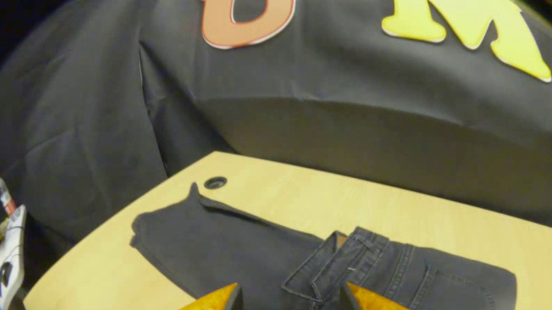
Prompt: Between the spot at [252, 43] and the dark jeans at pixel [234, 254], how far is it? In cm, please.
Response: About 47 cm, straight-line.

Prompt: How far away does the dark jeans at pixel [234, 254] sit from the point where this was shot? In cm, please.
Response: About 27 cm.

Prompt: Say how far the spot at [156, 192] is from the spot at [301, 210]. In cm, please.
Response: Around 35 cm.

